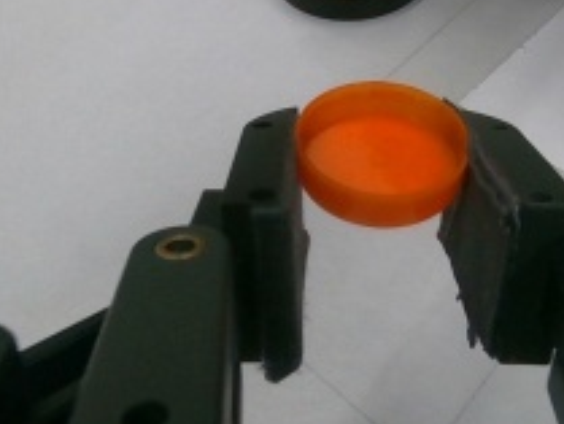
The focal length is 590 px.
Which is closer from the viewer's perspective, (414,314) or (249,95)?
(414,314)

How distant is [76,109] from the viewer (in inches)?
8.99

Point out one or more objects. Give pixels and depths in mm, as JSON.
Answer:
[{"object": "orange cap", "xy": [381, 149], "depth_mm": 105}]

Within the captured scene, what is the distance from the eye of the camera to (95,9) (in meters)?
0.260

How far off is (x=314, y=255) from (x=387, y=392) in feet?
0.156

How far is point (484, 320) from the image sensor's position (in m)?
0.091

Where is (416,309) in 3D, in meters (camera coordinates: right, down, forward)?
(0.040, 0.028, 0.168)

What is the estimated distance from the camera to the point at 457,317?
166 mm

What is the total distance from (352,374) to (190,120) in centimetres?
11.1

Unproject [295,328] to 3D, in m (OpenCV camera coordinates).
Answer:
(0.002, 0.017, 0.088)

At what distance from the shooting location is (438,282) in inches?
6.78

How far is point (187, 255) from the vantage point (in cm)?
7.9

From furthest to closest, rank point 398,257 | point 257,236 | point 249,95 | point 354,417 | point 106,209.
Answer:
point 249,95
point 106,209
point 398,257
point 354,417
point 257,236

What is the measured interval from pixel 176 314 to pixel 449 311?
0.385 ft

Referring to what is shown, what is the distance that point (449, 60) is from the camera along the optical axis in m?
0.221

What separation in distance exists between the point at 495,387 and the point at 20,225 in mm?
157

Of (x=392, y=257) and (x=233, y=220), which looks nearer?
(x=233, y=220)

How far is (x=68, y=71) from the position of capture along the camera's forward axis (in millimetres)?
240
